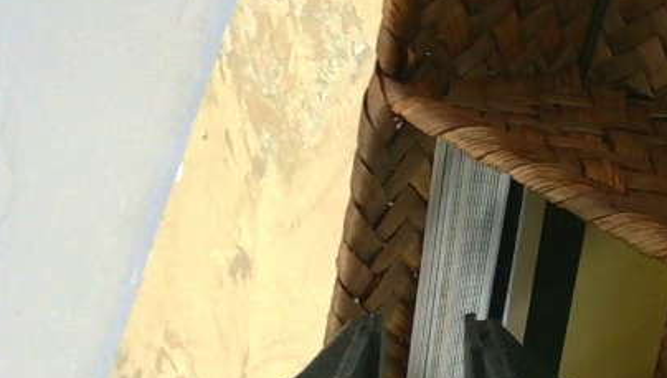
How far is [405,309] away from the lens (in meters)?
0.173

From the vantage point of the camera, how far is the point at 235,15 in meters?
0.337

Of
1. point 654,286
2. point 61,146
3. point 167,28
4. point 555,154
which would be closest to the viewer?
point 555,154

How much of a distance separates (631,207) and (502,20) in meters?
0.067

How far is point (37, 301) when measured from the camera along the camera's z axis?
443 millimetres

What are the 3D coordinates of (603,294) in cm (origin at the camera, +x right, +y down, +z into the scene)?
(6.6, 2.6, 16.7)

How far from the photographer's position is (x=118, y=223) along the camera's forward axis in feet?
1.384

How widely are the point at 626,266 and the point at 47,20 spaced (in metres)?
0.245

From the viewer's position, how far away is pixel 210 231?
388 mm

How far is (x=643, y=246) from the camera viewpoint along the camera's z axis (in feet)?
0.341

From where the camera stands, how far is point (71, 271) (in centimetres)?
43.7

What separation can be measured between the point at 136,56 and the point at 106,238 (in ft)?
0.434

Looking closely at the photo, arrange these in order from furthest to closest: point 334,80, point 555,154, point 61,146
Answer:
point 61,146 → point 334,80 → point 555,154

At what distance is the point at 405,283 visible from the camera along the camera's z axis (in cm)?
17.1

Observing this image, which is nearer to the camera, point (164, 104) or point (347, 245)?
point (347, 245)

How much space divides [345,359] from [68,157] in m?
0.281

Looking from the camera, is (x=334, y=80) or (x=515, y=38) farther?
(x=334, y=80)

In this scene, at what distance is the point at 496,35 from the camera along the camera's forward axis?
0.161 metres

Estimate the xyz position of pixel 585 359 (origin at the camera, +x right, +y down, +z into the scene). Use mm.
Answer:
(62, 42, 171)

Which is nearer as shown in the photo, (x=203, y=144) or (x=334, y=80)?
(x=334, y=80)

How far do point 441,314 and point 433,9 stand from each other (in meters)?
0.070

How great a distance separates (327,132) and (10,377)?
12.48 inches

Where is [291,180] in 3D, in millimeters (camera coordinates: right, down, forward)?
(-17, -4, 324)
